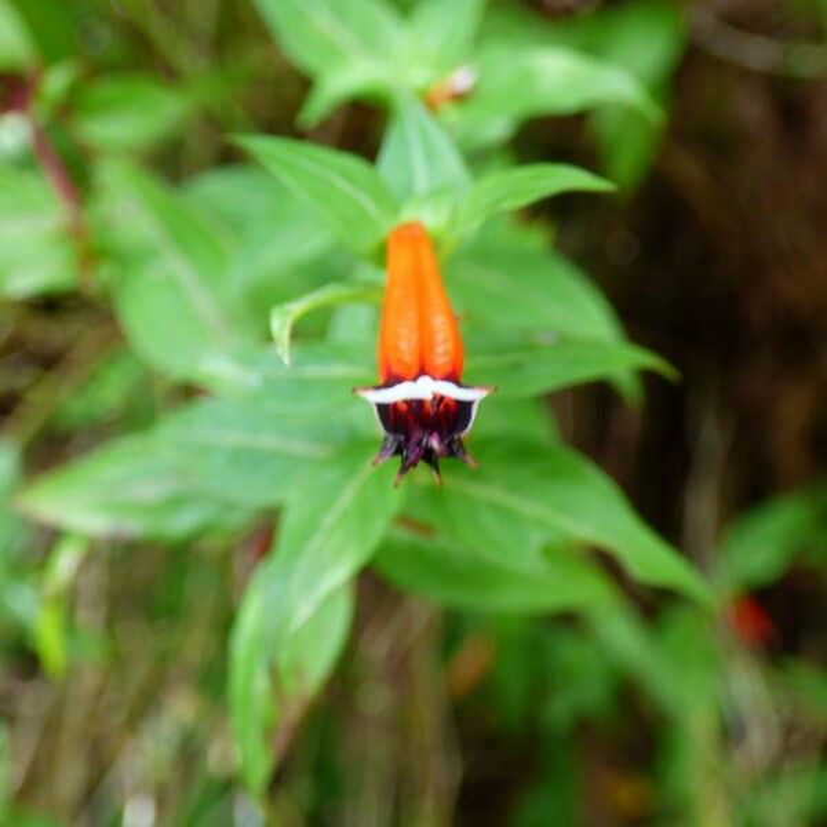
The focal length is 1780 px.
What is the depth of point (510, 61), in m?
0.21
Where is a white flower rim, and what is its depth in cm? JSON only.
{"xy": [422, 392], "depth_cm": 15.1}
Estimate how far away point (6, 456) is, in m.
0.26
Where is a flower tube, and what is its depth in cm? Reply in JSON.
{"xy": [419, 360], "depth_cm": 15.4}
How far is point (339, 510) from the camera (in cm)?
17.6
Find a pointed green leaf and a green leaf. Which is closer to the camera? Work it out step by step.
Pointed green leaf: pixel (302, 597), depth ~ 17.2 cm
Green leaf: pixel (192, 470), depth ~ 19.9 cm
Comparison: 17.2 < 19.9
Closer: pointed green leaf
